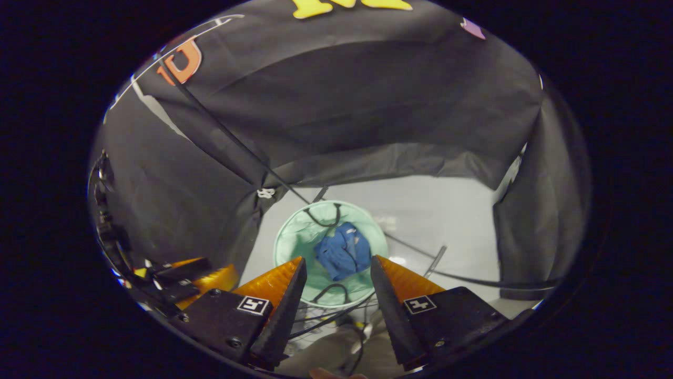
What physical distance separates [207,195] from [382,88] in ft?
3.913

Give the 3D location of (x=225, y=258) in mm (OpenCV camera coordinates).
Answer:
(-876, 575, 1010)

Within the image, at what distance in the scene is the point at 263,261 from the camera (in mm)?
1151

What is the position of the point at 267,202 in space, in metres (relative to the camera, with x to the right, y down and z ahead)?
(-0.598, 0.084, 1.350)

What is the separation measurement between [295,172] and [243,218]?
617mm

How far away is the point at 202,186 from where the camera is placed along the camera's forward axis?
2.693 feet

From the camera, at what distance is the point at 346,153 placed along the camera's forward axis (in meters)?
0.970

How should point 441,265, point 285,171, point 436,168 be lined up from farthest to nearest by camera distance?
point 285,171 → point 436,168 → point 441,265

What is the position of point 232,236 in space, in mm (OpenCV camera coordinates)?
(-834, 382, 1115)

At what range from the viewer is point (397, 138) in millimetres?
755

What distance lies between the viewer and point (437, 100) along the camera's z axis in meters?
0.459

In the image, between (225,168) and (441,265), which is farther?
(225,168)

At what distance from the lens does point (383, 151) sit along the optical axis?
2.970 ft

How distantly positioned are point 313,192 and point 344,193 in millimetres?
287

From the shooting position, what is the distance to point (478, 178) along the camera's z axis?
68.1 cm

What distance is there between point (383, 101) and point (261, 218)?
131.1 cm

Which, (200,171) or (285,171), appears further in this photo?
(285,171)

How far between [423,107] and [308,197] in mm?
1008

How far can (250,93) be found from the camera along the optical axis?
1.521 ft

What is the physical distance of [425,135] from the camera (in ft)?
2.283

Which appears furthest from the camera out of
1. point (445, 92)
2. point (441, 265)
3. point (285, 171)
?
point (285, 171)

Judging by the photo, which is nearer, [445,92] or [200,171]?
[445,92]

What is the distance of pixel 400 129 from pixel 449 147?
0.328 meters
